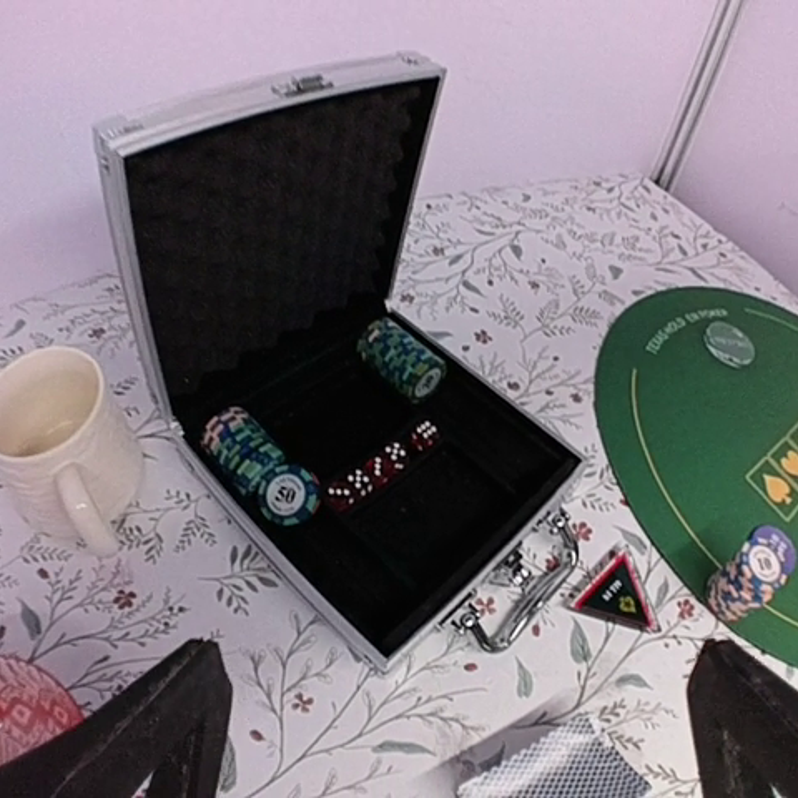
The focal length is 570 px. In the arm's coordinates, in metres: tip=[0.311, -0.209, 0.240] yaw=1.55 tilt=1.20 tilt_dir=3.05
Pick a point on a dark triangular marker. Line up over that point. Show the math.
Dark triangular marker: at (615, 597)
Spot straight below the gripper: (376, 771)
Gap right in the image ≈ 0.152 m
Gap up in the image ≈ 0.114 m
Image right, in the arm's axes = (cos(yaw), sin(yaw)) = (cos(1.55), sin(1.55)) = (0.021, 1.000)
Image up, in the arm's axes = (-sin(yaw), cos(yaw)) = (-1.000, 0.021)
Move = gap right · image right + gap up · image up = 0.152 · (0.021, 1.000) + 0.114 · (-1.000, 0.021) = (-0.111, 0.154) m
New position = tip + move = (0.311, -0.209) + (-0.111, 0.154) = (0.200, -0.055) m
Distance to move = √((-0.111)² + 0.154²) = 0.190 m
Already lined up (within 0.02 m)? 0.190 ≥ 0.02, so no
